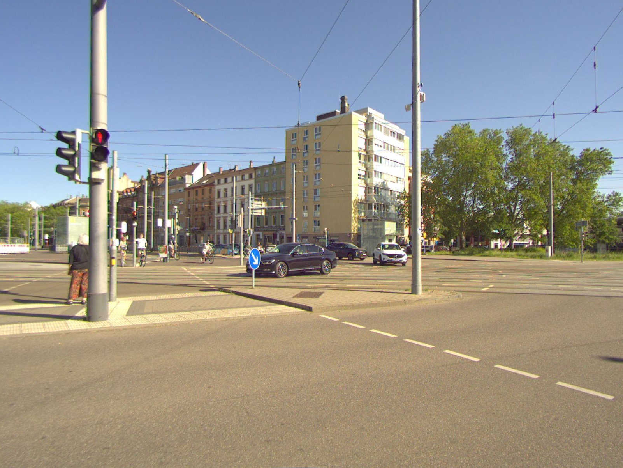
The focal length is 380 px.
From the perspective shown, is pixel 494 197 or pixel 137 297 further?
pixel 494 197

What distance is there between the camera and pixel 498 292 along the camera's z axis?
11050 mm

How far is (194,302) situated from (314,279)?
6.45m

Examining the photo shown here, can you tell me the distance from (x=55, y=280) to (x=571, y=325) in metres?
14.6

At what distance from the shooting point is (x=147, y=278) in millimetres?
13767

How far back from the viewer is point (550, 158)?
66.4m

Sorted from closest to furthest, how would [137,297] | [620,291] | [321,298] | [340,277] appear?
1. [321,298]
2. [137,297]
3. [620,291]
4. [340,277]

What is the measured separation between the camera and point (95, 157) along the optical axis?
6307 mm

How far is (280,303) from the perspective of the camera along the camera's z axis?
8428 millimetres

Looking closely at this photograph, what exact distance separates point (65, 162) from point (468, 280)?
12945 mm

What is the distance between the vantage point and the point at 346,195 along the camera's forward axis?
64565 mm

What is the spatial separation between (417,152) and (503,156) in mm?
61516

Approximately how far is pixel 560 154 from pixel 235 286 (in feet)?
241

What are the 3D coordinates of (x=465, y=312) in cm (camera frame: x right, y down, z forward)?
(319, 158, 803)

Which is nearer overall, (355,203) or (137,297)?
(137,297)

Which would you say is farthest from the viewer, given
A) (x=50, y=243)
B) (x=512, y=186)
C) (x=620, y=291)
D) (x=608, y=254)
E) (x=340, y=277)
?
(x=512, y=186)

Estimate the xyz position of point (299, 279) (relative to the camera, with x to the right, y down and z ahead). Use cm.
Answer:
(-45, 164, 1452)

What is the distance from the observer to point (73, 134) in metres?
6.32

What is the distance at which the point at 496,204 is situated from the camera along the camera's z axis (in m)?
60.5

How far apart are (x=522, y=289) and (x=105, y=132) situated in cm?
1174

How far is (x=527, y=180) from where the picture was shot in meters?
61.5

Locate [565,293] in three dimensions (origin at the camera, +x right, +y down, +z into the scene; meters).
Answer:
(7.29, 1.63, 11.13)

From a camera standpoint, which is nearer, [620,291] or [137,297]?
[137,297]
